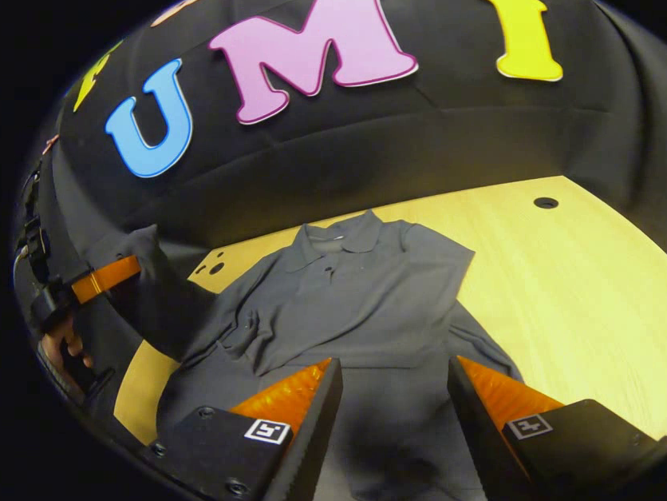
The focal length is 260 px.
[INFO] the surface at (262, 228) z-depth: 0.711 metres.
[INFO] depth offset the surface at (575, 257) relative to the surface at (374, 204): -0.357 metres.
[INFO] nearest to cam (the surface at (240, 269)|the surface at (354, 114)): The surface at (354, 114).
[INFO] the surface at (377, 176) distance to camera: 0.537 metres.
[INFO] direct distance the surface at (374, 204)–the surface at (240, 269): 0.385 metres.
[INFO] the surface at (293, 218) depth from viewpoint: 0.669 metres.
